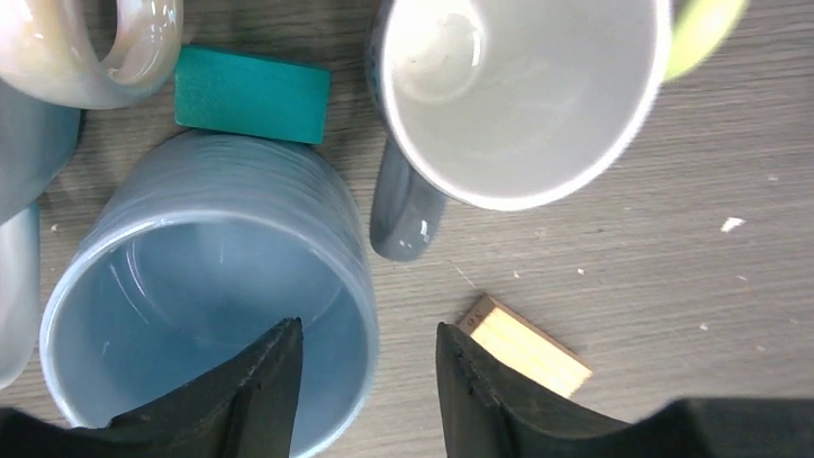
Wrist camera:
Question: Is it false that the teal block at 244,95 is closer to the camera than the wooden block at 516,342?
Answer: no

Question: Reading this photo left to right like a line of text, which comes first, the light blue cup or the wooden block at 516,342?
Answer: the light blue cup

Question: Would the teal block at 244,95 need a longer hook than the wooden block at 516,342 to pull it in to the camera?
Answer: no

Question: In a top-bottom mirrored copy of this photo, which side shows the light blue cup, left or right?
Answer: left

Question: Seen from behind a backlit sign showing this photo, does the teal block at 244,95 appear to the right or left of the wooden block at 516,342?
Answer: right

